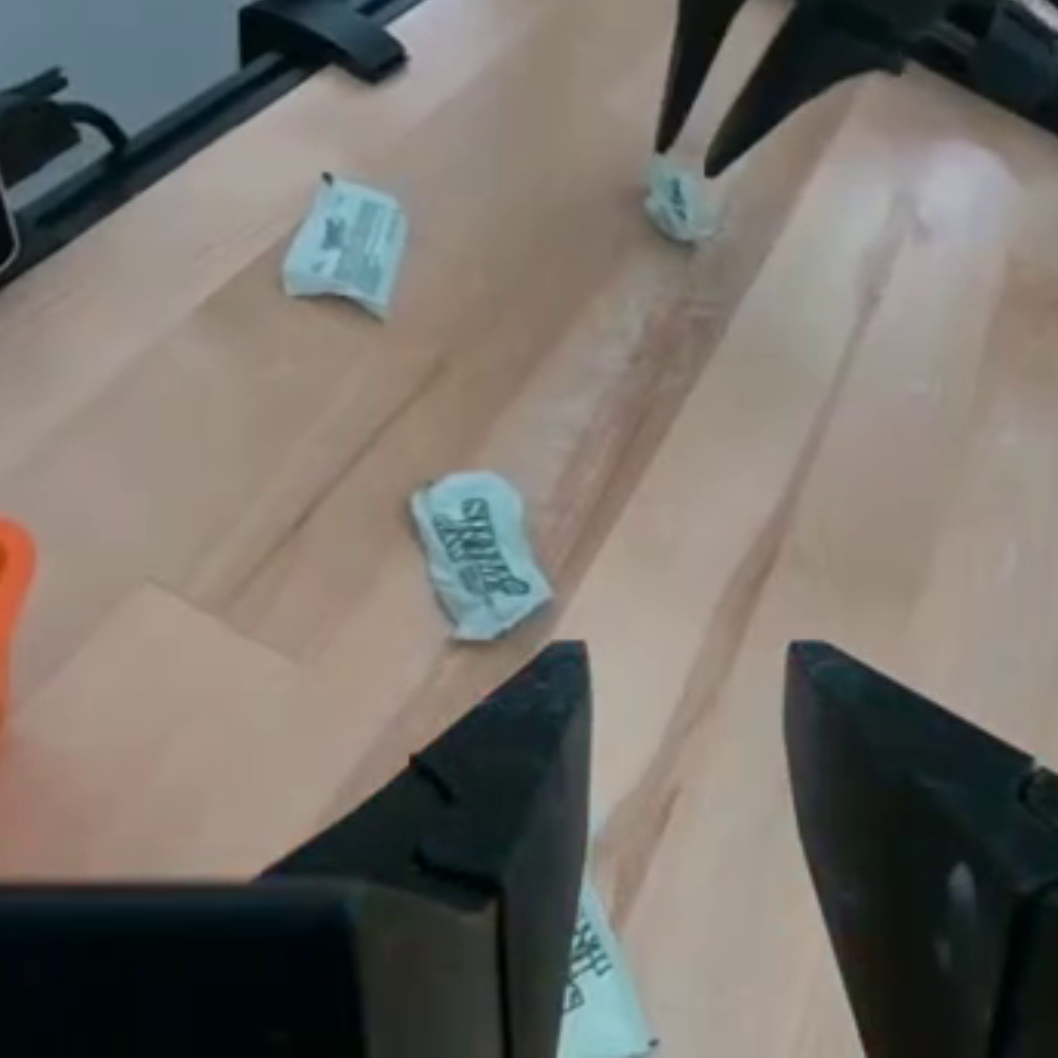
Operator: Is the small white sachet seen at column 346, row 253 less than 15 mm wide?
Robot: No
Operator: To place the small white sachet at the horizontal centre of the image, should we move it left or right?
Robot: Right
